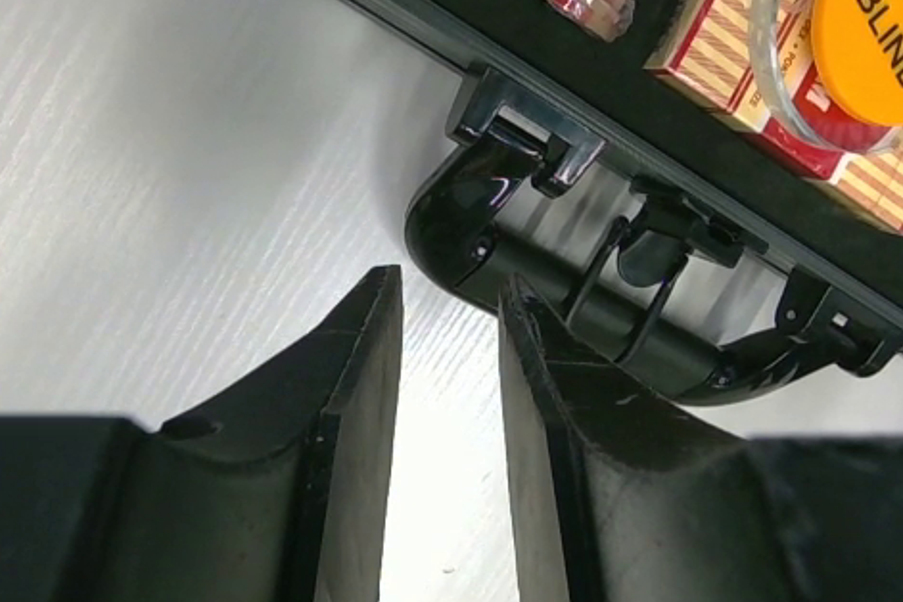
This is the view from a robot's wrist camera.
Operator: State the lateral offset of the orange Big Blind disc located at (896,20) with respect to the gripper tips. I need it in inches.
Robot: Should be 4 inches right.
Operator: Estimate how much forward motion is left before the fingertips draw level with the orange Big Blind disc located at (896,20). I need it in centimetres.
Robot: About 6 centimetres along the axis.
